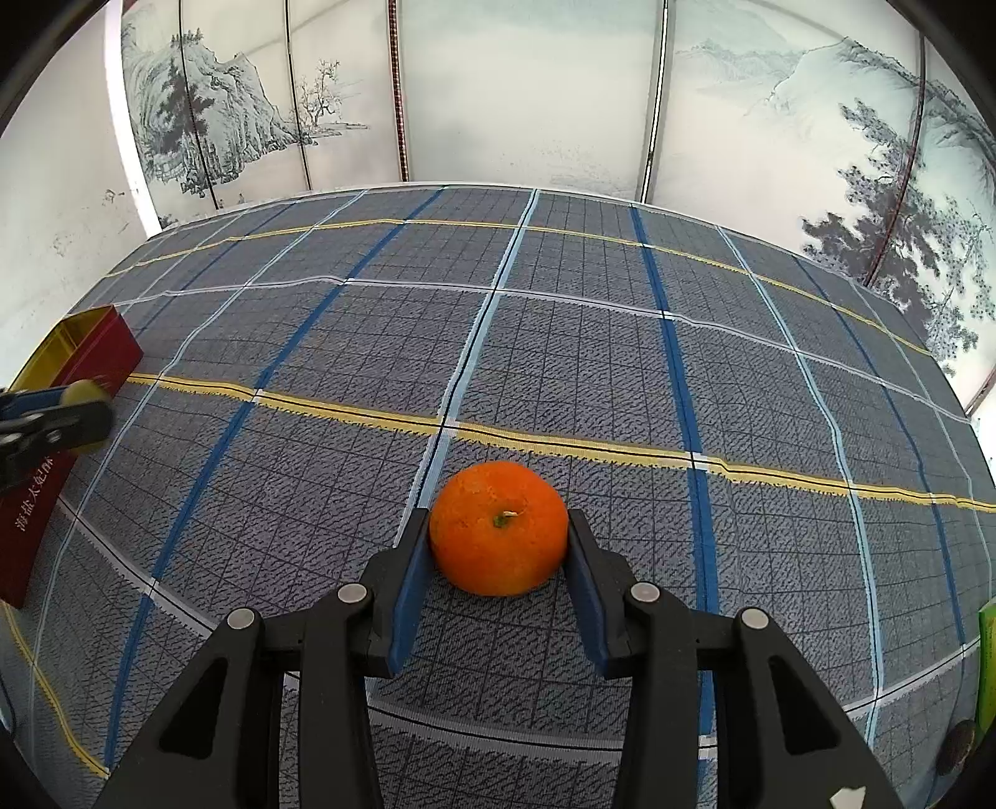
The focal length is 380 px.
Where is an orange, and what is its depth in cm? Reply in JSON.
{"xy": [496, 521], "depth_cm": 9.7}
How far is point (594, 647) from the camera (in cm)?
7.0
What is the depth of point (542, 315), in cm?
20.5
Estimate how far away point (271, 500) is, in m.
0.133
